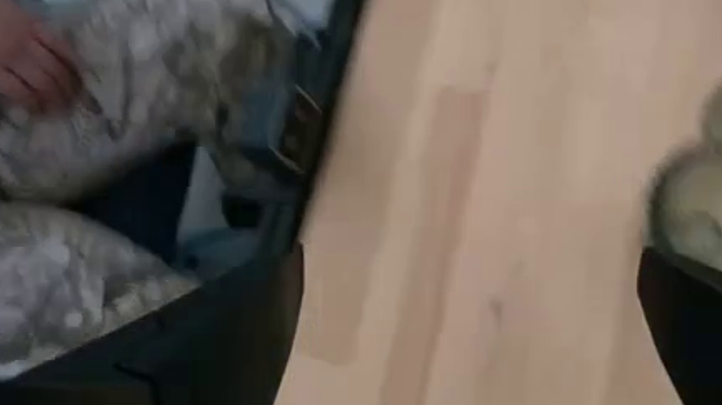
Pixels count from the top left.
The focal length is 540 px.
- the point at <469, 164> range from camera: 0.327 m
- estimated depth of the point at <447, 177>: 0.329 m
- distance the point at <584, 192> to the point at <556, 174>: 0.020 m
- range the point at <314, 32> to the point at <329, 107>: 0.057 m
